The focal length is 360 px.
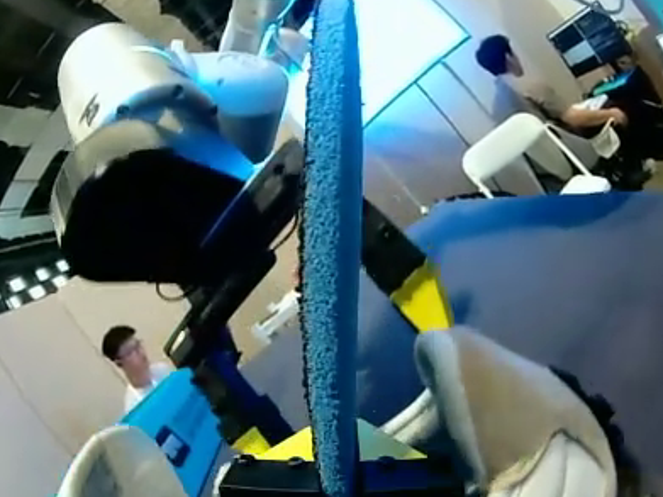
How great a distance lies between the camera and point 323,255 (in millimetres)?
63

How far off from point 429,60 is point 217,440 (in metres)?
1.71

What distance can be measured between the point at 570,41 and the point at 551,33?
0.15 meters

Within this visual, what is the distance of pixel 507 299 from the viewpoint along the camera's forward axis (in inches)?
12.10

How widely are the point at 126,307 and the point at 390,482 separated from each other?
2.79m

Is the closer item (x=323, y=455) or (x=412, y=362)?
(x=323, y=455)

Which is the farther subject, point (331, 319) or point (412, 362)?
point (412, 362)

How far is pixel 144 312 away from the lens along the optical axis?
242.7 centimetres

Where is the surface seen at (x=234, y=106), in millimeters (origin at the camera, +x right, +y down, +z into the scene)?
(-82, -122, 280)

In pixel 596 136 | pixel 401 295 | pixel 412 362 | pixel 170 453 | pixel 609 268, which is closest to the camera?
pixel 401 295

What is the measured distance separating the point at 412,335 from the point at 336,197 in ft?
1.21

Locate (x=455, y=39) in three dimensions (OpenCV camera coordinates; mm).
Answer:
(557, -985, 1394)

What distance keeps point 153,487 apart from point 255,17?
57.9 centimetres

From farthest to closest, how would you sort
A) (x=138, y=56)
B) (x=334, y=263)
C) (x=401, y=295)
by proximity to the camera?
(x=138, y=56) > (x=401, y=295) > (x=334, y=263)

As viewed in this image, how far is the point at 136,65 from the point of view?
7.42 inches

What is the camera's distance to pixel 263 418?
15.1 cm

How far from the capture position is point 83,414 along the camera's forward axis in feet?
5.39

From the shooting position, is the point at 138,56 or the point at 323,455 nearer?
the point at 323,455

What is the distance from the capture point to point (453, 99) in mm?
1820

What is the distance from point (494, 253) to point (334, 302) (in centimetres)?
40.8

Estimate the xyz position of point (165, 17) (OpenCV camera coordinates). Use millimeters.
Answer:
(-2156, -3058, 3597)

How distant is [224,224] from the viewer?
154 mm

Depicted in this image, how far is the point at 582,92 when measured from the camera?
1.86 meters
